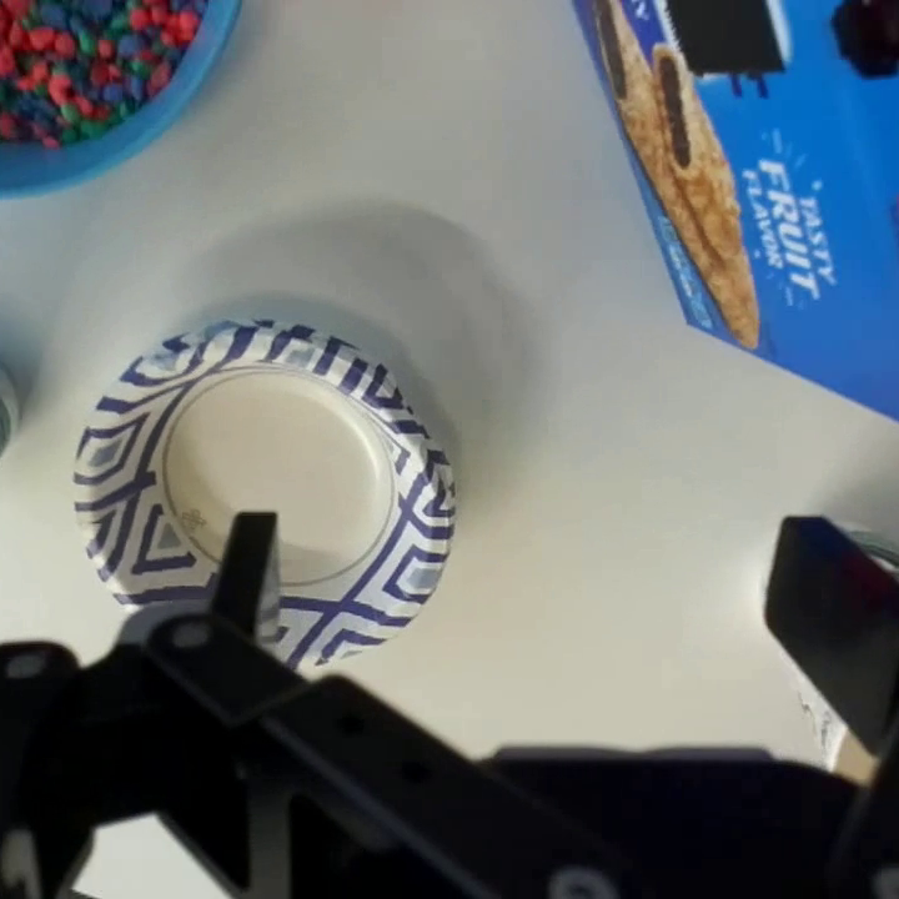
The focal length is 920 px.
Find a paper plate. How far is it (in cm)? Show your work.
Position in the image: (250, 422)
Opposite edges: (92, 419), (448, 551)
Span in pixels = sqrt((448 - 92)^2 + (551 - 419)^2) = 380 px
Physical span: about 14.8 cm
Depth = focal length * physical span / span in pixels = 920 * 14.8 / 380 = 35.8 cm
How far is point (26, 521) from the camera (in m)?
0.412
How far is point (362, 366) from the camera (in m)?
0.345
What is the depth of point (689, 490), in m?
0.385
